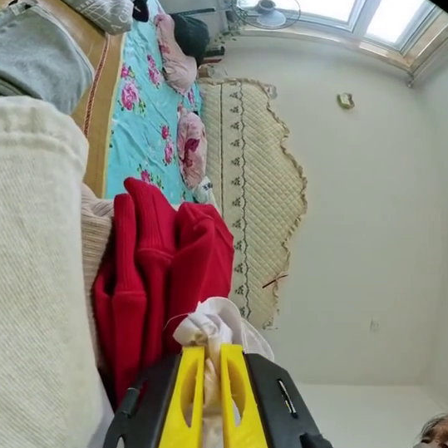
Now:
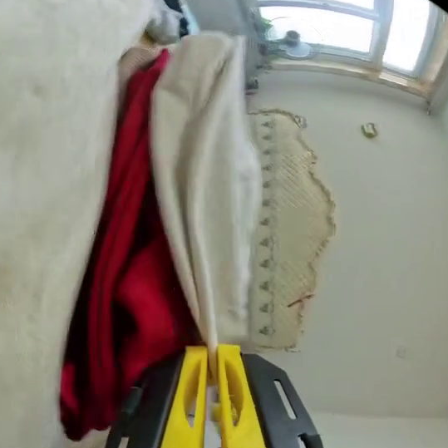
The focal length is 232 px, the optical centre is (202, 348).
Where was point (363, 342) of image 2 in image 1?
[338, 316]
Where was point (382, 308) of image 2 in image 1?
[357, 284]
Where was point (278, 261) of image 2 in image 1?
[251, 241]
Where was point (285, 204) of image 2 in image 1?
[255, 182]
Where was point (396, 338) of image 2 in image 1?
[371, 312]
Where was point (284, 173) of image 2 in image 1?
[254, 148]
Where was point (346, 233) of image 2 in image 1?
[319, 209]
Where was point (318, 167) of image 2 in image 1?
[290, 141]
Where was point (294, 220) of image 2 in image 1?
[265, 198]
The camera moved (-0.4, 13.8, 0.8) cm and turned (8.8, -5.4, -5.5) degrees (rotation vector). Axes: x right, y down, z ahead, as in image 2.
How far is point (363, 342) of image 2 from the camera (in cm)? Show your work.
Match in image 1: (338, 316)
Lens distortion: too large to triangulate
Depth ≈ 135.0 cm
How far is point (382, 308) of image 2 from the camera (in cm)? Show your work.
Match in image 1: (357, 284)
Lens distortion: too large to triangulate
Depth ≈ 125.0 cm
